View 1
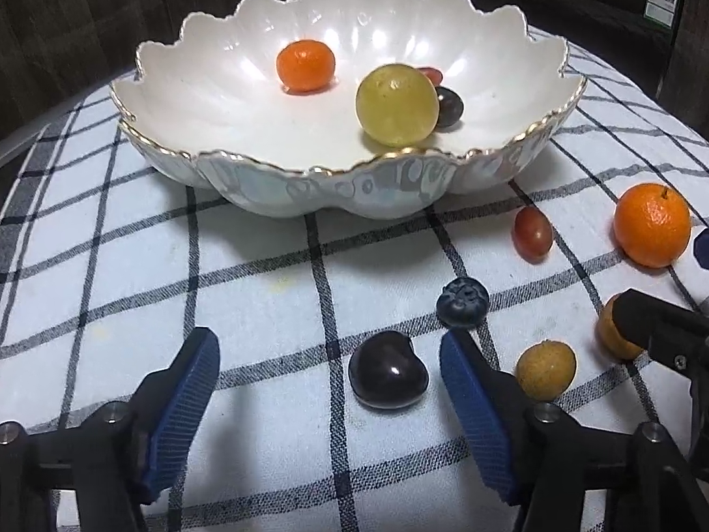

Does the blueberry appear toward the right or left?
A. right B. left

A

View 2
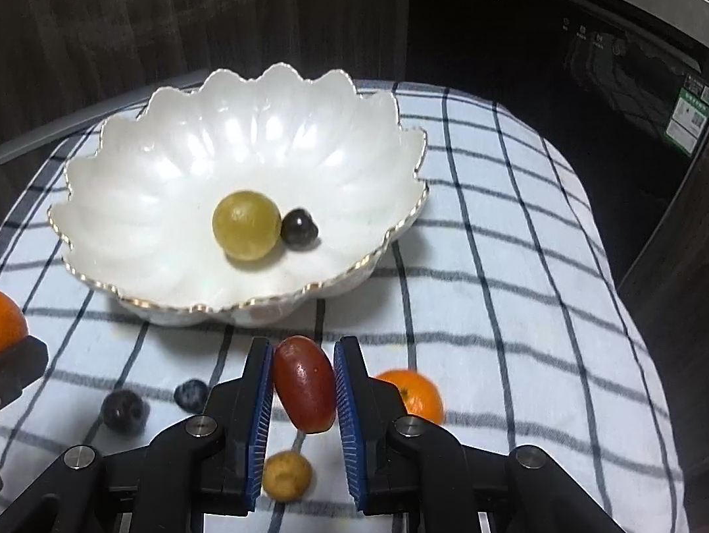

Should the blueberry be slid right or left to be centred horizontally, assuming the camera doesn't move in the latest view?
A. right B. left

A

